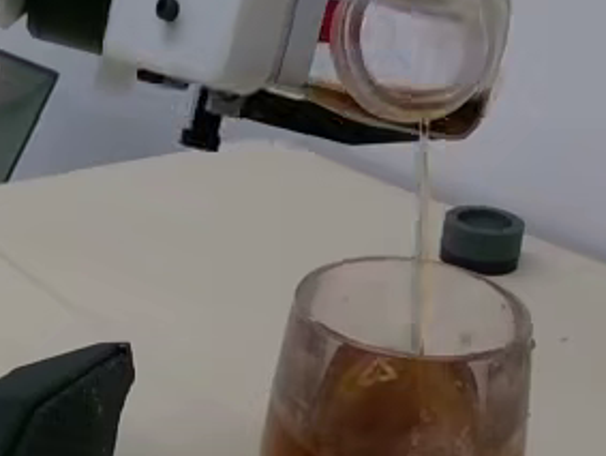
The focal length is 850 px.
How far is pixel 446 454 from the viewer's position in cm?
18.3

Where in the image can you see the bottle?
(412, 39)

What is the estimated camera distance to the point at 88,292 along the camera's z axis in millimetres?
562

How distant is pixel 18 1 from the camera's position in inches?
8.97

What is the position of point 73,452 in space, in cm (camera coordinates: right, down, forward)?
(-2.2, 2.2, 8.1)

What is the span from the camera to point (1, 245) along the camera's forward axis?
62.6 cm

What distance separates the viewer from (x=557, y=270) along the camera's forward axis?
648 mm

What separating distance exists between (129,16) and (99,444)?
13.4 centimetres

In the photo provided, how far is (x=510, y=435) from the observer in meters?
0.195

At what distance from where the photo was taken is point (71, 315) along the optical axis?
527 mm

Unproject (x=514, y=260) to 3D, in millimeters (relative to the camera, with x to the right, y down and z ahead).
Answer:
(162, 25, 641)

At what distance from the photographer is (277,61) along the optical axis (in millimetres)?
193

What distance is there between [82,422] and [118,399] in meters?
0.014
